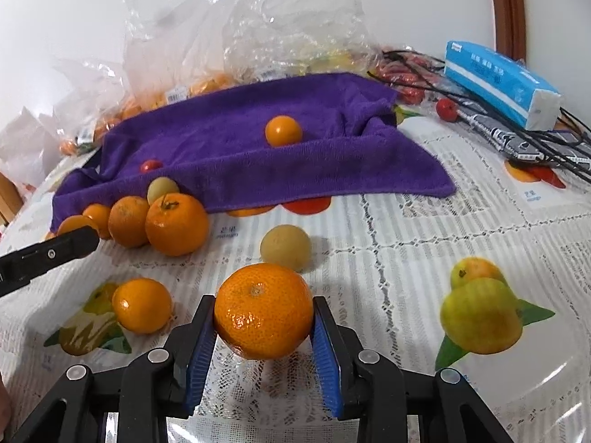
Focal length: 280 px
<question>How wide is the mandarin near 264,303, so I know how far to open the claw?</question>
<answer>3.7 centimetres</answer>
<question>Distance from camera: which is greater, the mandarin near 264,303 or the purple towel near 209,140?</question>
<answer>the purple towel</answer>
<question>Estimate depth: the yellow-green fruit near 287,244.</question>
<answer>15.0 centimetres</answer>
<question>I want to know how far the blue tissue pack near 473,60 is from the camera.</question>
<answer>21.7 centimetres</answer>
